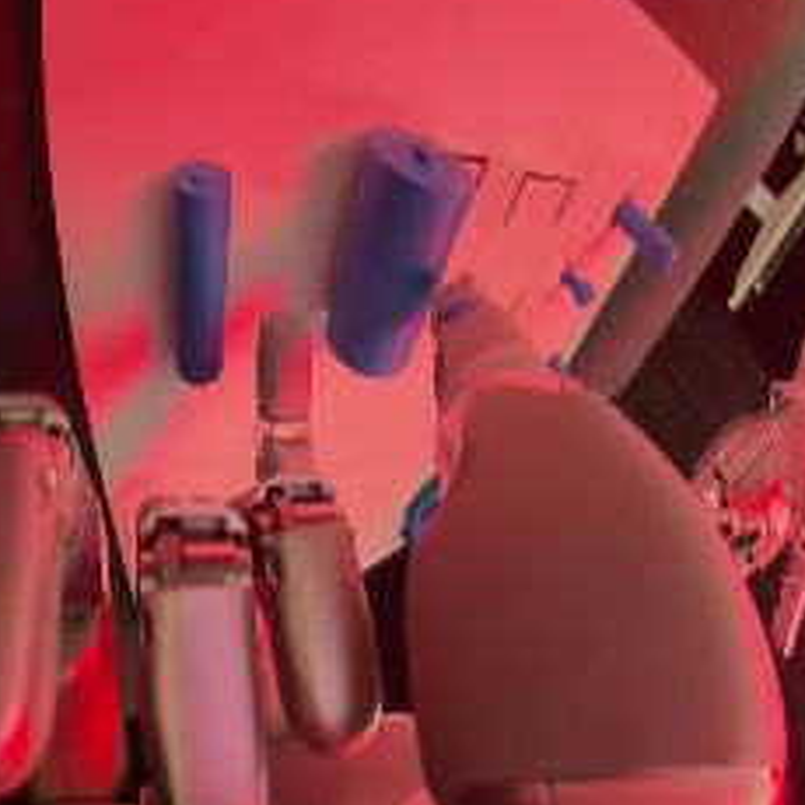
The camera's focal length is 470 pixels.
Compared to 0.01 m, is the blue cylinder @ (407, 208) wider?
Yes.
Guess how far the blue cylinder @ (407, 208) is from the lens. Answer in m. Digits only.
0.119
